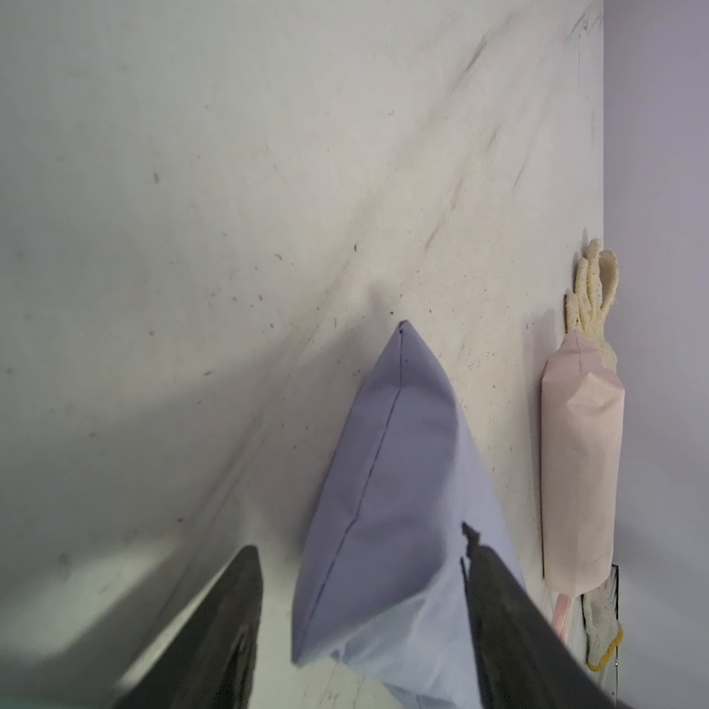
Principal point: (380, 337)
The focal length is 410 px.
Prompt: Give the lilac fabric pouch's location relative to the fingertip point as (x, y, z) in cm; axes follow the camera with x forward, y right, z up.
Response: (0.1, 0.1, -0.9)

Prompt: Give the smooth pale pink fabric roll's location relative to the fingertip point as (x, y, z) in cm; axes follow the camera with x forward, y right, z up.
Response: (15.6, 12.6, 2.3)

